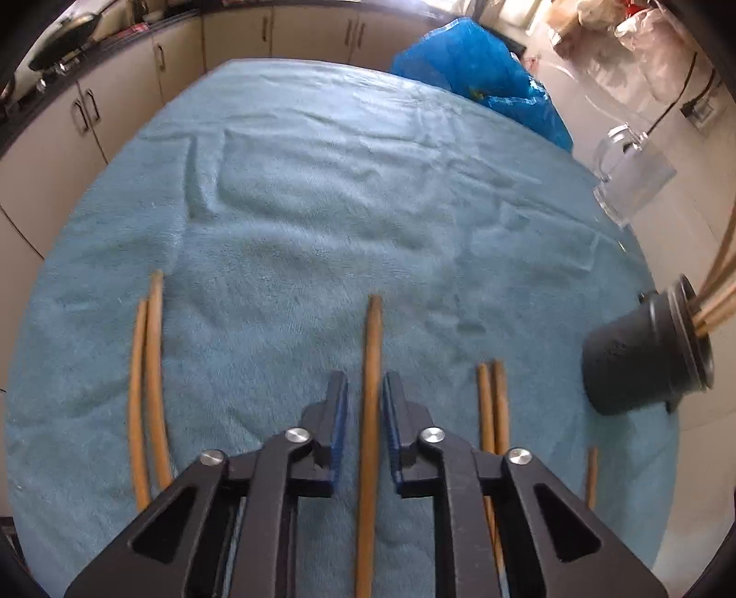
what depth is the blue towel at pixel (322, 207) at

The camera is 170 mm from the blue towel at pixel (322, 207).

How far would I have to move to get from the spot at (465, 381) to the blue towel at pixel (322, 207) in a straight line?

Close to 134 mm.

Compare the depth of the spot at (558, 230) and the spot at (317, 199). Which is farther?

The spot at (558, 230) is the farther one.

